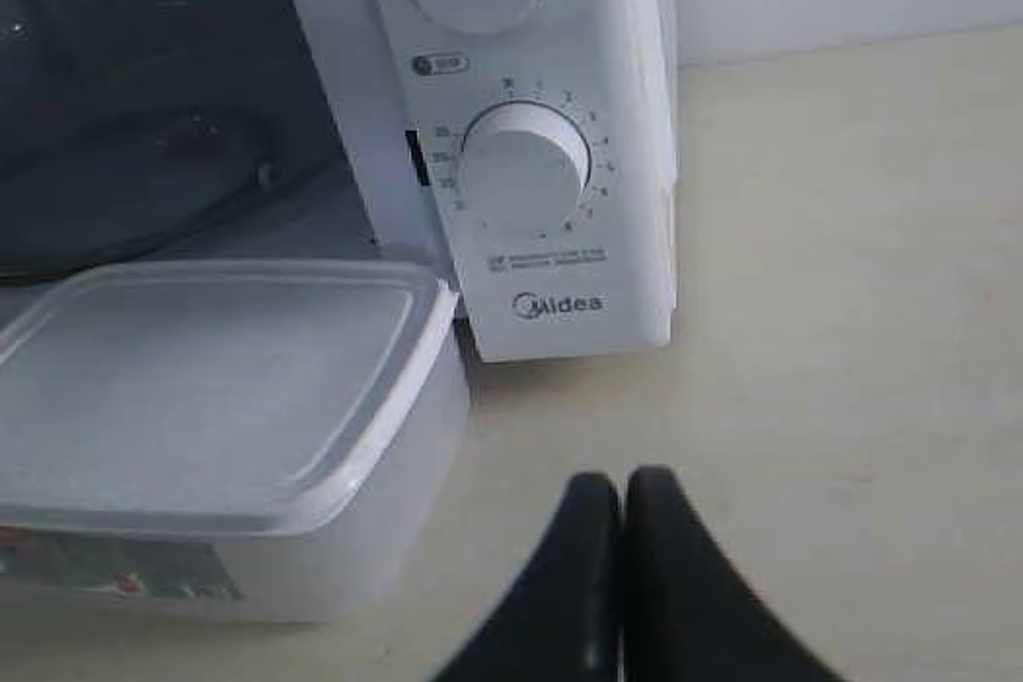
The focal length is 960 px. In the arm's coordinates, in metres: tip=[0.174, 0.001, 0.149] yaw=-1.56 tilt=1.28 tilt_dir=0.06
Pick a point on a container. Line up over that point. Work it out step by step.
Container: pixel (217, 421)
Where the gripper would land: below the image
Gap right in the image ≈ -0.147 m
Gap up in the image ≈ 0.152 m
Image right, in the arm's axes = (cos(yaw), sin(yaw)) = (cos(-1.56), sin(-1.56)) = (0.011, -1.000)
Image up, in the arm's axes = (-sin(yaw), cos(yaw)) = (1.000, 0.011)
Move = gap right · image right + gap up · image up = -0.147 · (0.011, -1.000) + 0.152 · (1.000, 0.011) = (0.150, 0.149) m
New position = tip + move = (0.174, 0.001) + (0.150, 0.149) = (0.324, 0.150) m
Distance to move = √(0.150² + 0.149²) = 0.211 m
Lined up before moving (within 0.02 m)? 0.211 ≥ 0.02, so no
